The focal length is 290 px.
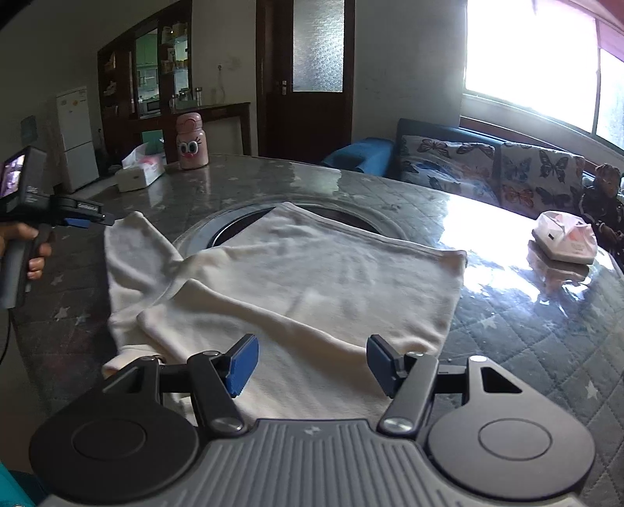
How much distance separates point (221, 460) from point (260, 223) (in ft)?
1.22

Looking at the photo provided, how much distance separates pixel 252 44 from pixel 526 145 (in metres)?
2.22

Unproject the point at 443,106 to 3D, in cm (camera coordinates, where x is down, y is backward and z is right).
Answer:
(-109.9, -158.1, 88.7)

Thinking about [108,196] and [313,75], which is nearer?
[108,196]

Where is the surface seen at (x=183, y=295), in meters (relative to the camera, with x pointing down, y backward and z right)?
(0.024, -0.252, -0.120)

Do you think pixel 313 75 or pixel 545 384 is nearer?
pixel 545 384

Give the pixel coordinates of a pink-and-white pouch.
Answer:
(566,235)

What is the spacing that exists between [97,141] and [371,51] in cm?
388.6

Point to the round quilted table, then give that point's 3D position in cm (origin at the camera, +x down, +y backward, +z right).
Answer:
(527, 335), at (6.7, -22.8, 21.7)

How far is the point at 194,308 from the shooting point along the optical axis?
24.7 centimetres

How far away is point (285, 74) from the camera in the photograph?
2157 millimetres

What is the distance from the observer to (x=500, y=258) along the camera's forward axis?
345 millimetres

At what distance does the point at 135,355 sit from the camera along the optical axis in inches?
7.21

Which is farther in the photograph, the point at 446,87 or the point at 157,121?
the point at 157,121

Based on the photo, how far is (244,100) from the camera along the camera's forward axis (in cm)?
218.5

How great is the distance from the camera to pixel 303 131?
7.524ft

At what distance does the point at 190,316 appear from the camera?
0.24 m

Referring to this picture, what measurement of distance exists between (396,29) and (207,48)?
1.73m

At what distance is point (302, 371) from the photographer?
0.660 feet
